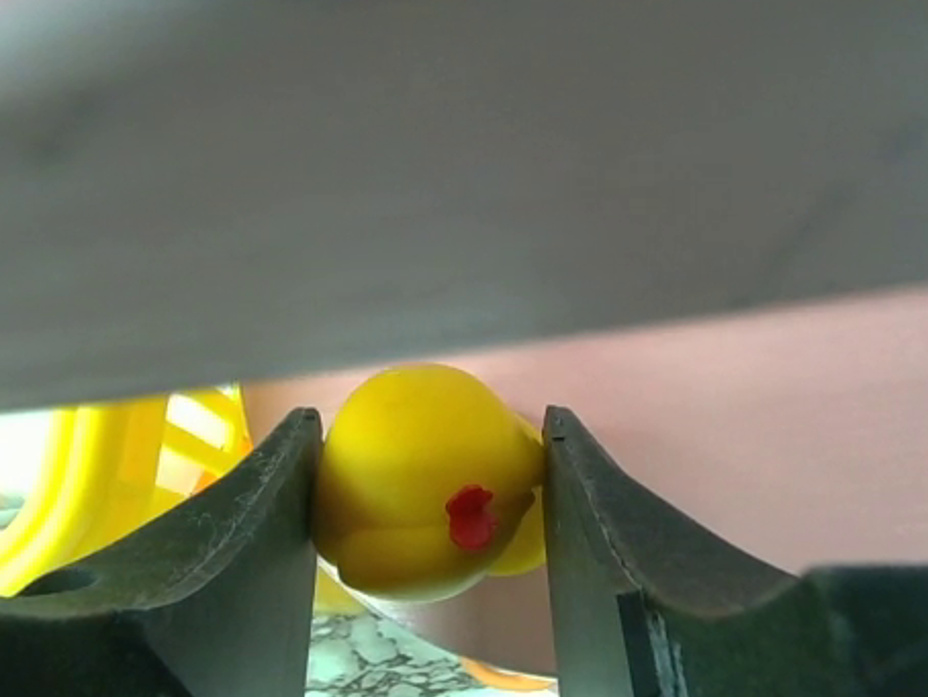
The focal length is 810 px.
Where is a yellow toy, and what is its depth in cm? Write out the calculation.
Pixel: (428, 505)
Edges: (428, 364), (428, 599)
Size in pixels = 599 - 364 = 235 px
Actual size ≈ 3.7 cm
Distance = focal length * actual size / size in pixels = 810 * 3.7 / 235 = 12.8 cm
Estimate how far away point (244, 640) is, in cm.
7.8
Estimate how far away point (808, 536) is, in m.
0.15
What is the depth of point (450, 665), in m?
0.34
